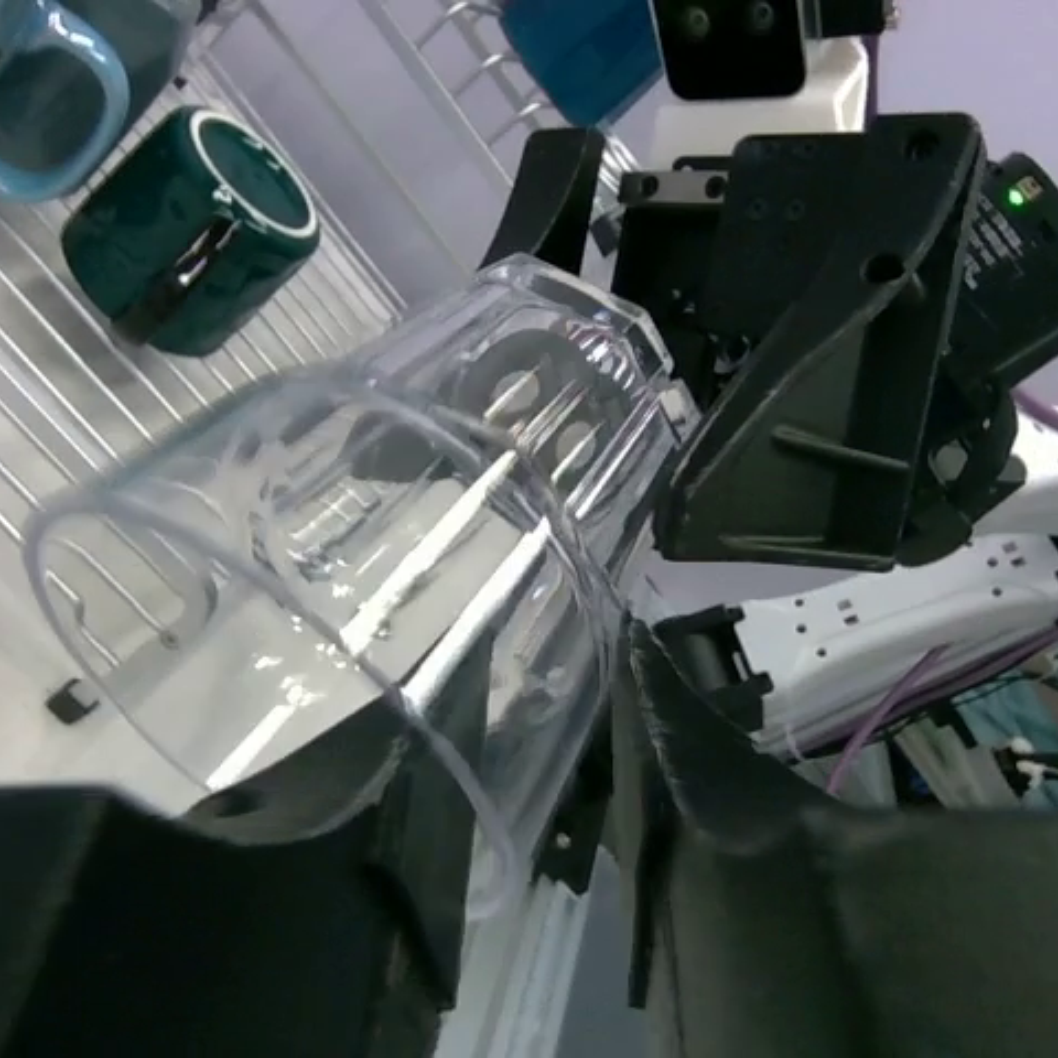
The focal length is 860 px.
**Question:** Which side edge of the image does the dark teal mug near (201, 225) manage to be nearer to than the dark blue mug near (587, 49), right or left?
**Answer:** left

**Question:** Suppose the dark teal mug near (201, 225) is to be moved into the dark blue mug near (587, 49)'s column of the photo. Is the needed shift toward the right?
**Answer:** yes

**Question:** Viewing this photo on a small screen that starts at the top and scrolls down, which of the dark blue mug near (587, 49) or the dark teal mug near (201, 225) comes into view last?
**Answer:** the dark teal mug

